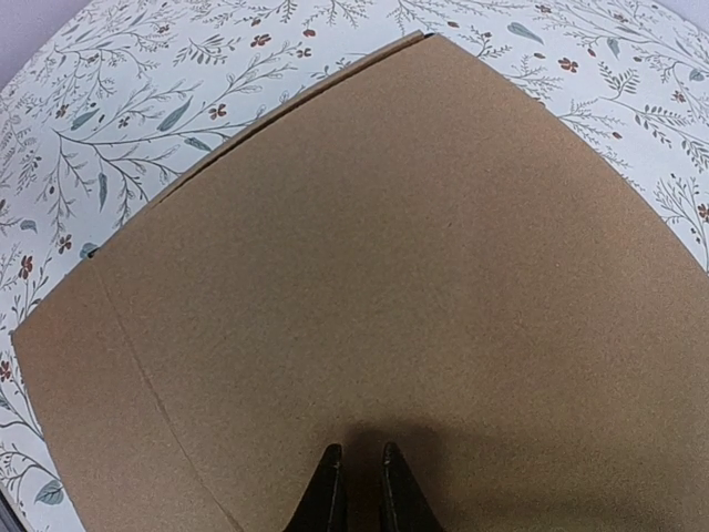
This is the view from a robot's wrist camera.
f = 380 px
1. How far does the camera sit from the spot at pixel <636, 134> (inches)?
about 7.7 inches
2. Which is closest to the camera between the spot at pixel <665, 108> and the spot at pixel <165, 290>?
the spot at pixel <165, 290>
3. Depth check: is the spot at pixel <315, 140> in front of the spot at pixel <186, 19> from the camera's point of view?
yes
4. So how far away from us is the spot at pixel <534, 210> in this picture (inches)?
about 4.5 inches
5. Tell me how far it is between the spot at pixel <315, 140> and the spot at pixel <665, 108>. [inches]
about 10.7 inches
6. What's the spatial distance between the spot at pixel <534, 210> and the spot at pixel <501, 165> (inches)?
about 0.8 inches
